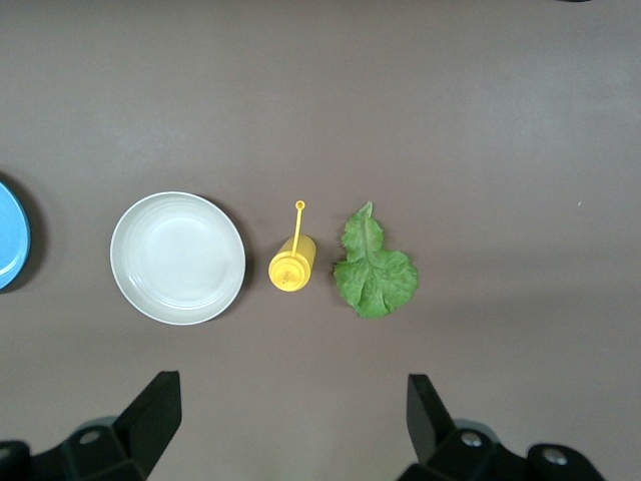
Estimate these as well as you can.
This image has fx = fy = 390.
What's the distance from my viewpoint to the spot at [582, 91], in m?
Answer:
That's 0.535m.
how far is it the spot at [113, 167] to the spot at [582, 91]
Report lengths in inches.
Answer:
About 26.7in, straight-line.
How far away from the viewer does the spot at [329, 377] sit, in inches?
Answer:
24.2in.
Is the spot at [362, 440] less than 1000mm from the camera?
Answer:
Yes.
